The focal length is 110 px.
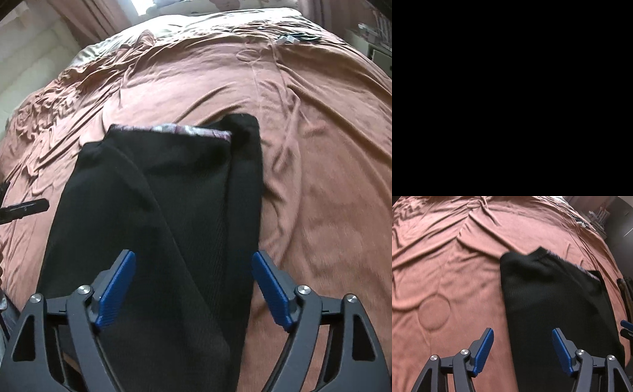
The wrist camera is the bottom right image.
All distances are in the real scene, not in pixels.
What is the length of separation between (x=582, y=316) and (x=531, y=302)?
0.349ft

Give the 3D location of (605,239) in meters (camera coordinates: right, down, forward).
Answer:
(1.282, -0.807, 1.047)

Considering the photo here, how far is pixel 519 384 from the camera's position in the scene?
0.385 feet

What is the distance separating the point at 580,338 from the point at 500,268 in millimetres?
184

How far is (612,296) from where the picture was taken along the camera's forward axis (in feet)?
0.928

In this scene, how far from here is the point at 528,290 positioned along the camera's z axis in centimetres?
17.2

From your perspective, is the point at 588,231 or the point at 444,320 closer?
the point at 444,320

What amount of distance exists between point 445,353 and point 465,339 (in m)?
0.037

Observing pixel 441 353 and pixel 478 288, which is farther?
pixel 478 288

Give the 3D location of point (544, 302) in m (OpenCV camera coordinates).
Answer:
(0.050, 0.013, 0.170)

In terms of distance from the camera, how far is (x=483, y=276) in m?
0.181

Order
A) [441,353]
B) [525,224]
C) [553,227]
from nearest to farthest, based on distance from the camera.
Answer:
[441,353] → [525,224] → [553,227]

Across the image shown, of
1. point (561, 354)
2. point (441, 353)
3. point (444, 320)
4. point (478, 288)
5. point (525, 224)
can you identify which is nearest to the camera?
point (561, 354)

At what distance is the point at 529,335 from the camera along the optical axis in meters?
0.143

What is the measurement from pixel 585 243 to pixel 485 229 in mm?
418

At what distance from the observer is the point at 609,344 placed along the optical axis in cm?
16.7

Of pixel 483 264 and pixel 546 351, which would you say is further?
pixel 483 264

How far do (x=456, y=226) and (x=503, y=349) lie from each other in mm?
295

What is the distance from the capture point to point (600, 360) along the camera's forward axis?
2.19 inches

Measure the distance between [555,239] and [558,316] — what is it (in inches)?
10.52

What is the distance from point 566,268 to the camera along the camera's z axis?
20.1cm

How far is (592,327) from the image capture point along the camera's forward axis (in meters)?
0.173

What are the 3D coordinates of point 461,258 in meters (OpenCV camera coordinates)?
(-0.094, -0.065, 0.185)
